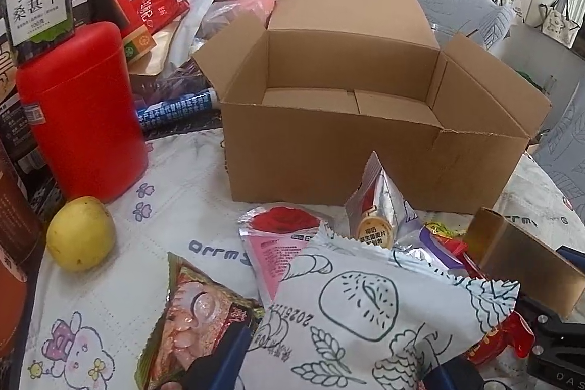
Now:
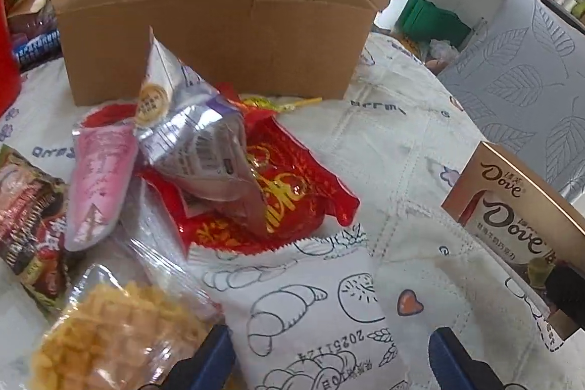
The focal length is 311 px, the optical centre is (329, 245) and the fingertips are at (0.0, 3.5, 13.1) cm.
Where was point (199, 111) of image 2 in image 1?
[433, 256]
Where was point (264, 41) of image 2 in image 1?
[439, 166]
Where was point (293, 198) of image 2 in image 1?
[489, 335]
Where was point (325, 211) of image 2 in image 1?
[506, 345]
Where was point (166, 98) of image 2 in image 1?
[392, 234]
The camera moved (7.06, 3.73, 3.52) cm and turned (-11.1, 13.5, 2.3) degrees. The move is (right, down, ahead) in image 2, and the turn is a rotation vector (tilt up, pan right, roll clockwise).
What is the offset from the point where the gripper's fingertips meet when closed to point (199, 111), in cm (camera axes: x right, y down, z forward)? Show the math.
In image 1: (433, 256)
Lens distortion: too large to triangulate
Depth by eye ≈ 12.5 cm
Right of the camera ≈ -6.0 cm
Down from the camera ≈ -6.2 cm
Offset = (right, down, depth) - fingertips = (-6.0, -6.2, 12.5) - (0.0, 3.5, 13.1) = (-6.0, -9.7, -0.6) cm
Between the fingers? no
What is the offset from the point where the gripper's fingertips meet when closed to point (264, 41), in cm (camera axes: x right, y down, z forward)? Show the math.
In image 1: (439, 166)
Lens distortion: too large to triangulate
Depth by eye ≈ 17.5 cm
Right of the camera ≈ -4.4 cm
Down from the camera ≈ -13.9 cm
Offset = (right, down, depth) - fingertips = (-4.4, -13.9, 17.5) - (0.0, 3.5, 13.1) = (-4.4, -17.4, 4.4) cm
Between the fingers? no
